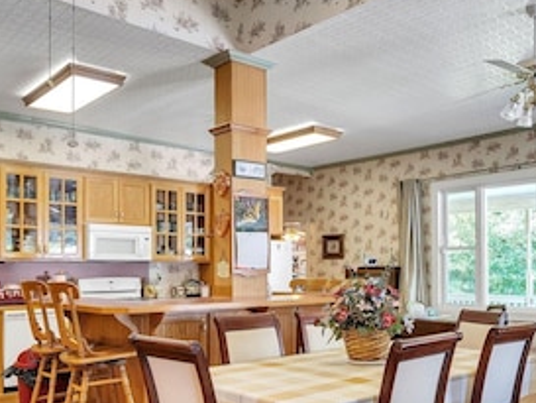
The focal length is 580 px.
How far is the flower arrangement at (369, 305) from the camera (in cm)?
275.2
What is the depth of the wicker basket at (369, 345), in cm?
281.2
